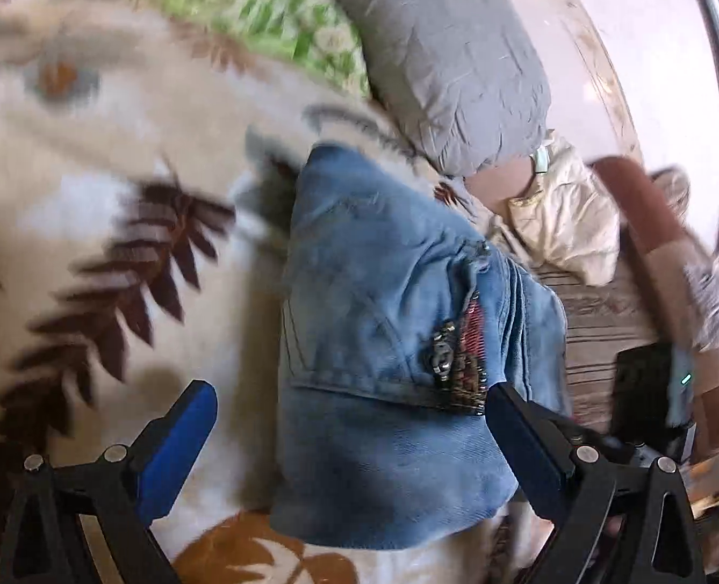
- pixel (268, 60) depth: 29.4 centimeters
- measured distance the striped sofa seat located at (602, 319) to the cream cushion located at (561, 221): 26.4 centimeters
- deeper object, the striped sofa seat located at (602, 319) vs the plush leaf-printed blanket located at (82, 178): the striped sofa seat
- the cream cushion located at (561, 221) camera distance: 71.0 centimeters
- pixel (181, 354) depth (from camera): 12.7 centimeters
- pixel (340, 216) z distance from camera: 16.7 centimeters
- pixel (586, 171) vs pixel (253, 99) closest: pixel (253, 99)
